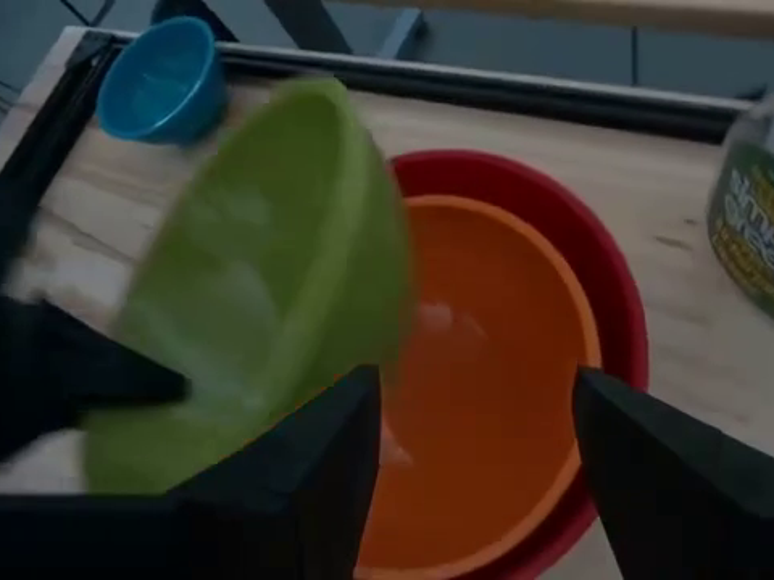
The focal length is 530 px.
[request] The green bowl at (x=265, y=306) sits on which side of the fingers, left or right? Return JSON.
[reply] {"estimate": "left"}
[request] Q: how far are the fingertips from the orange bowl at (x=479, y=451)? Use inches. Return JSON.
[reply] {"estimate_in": 8.8}
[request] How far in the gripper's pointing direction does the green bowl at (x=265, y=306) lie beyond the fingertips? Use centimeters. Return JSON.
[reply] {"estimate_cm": 17.2}
